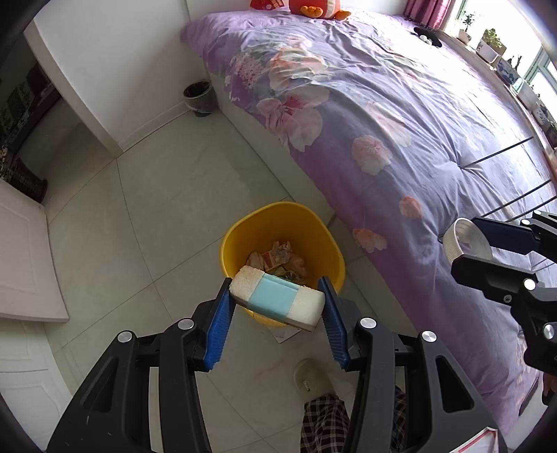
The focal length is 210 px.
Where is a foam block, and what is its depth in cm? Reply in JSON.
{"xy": [279, 298], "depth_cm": 10.1}
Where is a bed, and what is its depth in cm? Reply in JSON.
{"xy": [400, 114], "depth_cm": 39.0}
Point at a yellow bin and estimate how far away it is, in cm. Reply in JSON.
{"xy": [240, 237], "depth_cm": 46.1}
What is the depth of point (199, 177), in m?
0.88
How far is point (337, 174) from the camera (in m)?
0.39
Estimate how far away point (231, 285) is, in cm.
10.5
